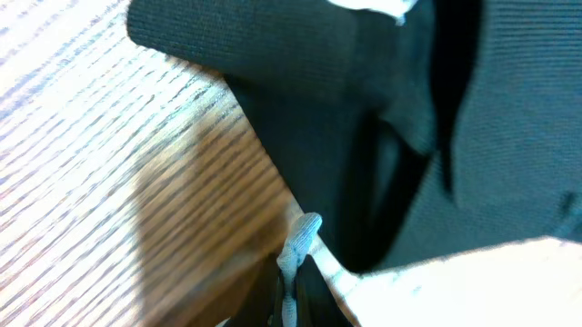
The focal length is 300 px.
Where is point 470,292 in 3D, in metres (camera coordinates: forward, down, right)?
(0.115, 0.051, 0.072)

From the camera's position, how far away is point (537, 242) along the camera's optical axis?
0.381ft

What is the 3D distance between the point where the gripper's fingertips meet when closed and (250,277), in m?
0.02

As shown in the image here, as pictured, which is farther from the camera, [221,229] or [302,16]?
[221,229]

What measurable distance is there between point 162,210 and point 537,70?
110mm

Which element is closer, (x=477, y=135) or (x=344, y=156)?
(x=477, y=135)

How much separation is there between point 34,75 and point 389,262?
4.72 inches

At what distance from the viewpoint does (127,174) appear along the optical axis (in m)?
0.09

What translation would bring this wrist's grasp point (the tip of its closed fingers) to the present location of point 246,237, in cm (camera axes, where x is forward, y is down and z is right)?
(0.6, -0.9, -1.4)

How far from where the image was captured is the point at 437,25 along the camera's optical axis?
2.96 inches

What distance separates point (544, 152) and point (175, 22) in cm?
9.8

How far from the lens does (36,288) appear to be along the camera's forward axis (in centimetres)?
9.5

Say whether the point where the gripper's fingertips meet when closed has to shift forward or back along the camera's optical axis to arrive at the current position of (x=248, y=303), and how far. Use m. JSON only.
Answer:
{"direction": "back", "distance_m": 0.033}

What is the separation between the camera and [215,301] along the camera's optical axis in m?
0.10

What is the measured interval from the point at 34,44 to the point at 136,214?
0.193 ft

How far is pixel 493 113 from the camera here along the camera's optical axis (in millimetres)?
70

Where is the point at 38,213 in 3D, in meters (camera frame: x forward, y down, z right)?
(0.092, 0.016, -0.079)

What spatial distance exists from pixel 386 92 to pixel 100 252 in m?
0.10

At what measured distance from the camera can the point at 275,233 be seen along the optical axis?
4.02 inches

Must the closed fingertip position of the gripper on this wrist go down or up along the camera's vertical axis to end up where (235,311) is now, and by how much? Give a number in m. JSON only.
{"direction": "down", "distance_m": 0.018}

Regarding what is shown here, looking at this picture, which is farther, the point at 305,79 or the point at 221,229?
the point at 221,229

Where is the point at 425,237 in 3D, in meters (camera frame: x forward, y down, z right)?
(0.085, 0.022, 0.040)

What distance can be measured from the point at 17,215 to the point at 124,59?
0.194 feet

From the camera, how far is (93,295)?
9.7 cm

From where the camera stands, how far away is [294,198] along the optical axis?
101mm
